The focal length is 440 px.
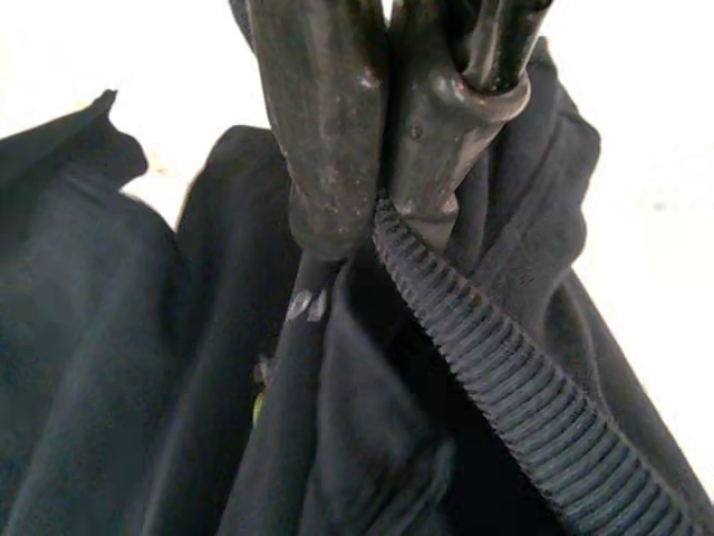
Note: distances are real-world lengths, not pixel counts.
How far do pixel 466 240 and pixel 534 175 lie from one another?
0.030 m

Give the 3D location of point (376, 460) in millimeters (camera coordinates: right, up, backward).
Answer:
(4, -34, -80)

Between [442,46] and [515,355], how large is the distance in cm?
4.5

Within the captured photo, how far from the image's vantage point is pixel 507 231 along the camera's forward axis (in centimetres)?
9.8

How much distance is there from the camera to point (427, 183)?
6.5cm

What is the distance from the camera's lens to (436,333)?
0.221ft

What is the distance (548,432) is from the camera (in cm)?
6.6

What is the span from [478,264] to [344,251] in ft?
0.095

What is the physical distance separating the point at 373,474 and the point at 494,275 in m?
0.045

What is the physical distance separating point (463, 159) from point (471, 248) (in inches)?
1.25

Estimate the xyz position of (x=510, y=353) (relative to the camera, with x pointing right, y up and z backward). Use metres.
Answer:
(0.024, -0.012, -0.067)

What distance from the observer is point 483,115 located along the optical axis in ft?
0.188

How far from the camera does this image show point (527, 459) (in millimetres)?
66

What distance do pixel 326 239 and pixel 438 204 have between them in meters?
0.021

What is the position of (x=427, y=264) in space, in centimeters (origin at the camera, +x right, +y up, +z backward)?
(1.0, 0.2, -6.5)

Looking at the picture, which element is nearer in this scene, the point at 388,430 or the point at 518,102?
the point at 518,102

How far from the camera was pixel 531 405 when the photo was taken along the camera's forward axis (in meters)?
0.067

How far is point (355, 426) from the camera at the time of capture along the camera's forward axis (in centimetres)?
8.3

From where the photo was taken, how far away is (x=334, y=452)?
8.2 cm
